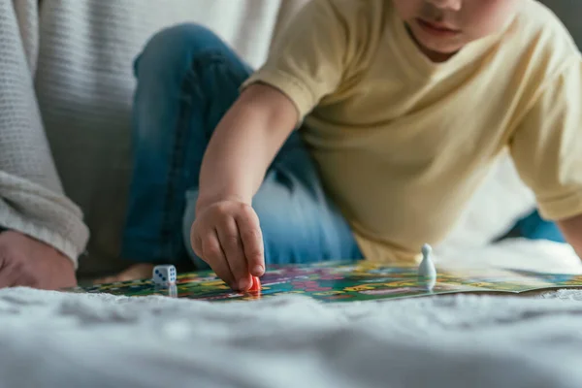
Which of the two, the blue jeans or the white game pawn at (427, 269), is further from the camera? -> the blue jeans
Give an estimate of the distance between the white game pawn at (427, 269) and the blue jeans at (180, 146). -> around 37.5 cm
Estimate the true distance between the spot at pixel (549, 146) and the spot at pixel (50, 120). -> around 53.1 cm
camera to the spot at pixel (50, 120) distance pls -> around 106.9 cm
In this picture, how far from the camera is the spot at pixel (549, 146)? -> around 101.4 cm
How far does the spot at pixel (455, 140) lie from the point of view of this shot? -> around 103.7 cm
